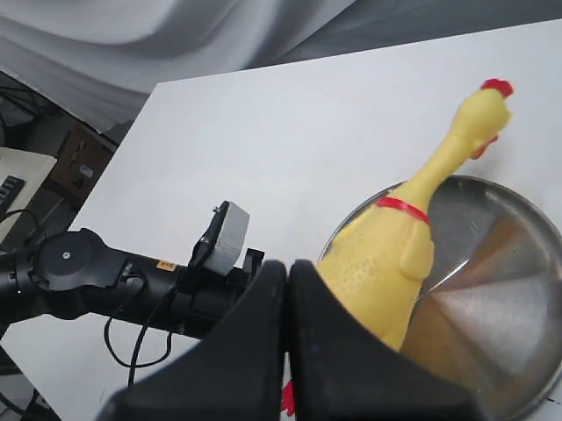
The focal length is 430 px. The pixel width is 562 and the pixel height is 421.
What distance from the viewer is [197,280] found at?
0.388 meters

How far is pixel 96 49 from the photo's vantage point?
1615 millimetres

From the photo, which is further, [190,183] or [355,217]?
[190,183]

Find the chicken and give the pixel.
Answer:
(386, 254)

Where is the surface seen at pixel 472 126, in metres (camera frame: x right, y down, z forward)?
(0.178, -0.062, 0.404)

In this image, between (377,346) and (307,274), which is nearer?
(377,346)

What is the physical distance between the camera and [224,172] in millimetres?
780

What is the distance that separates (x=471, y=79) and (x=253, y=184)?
354 millimetres

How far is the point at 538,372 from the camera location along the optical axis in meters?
0.355

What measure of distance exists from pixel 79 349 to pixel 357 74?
26.04 inches

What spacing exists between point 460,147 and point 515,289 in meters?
0.140

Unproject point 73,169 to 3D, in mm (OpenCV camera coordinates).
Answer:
(-1235, -144, 2601)

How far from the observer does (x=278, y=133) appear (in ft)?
2.447

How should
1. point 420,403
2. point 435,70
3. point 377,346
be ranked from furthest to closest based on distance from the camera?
point 435,70, point 377,346, point 420,403

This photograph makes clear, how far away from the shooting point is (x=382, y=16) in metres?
1.029

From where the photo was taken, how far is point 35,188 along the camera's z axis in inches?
57.03

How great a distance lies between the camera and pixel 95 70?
1.777 metres

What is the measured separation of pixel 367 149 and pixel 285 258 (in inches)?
7.45
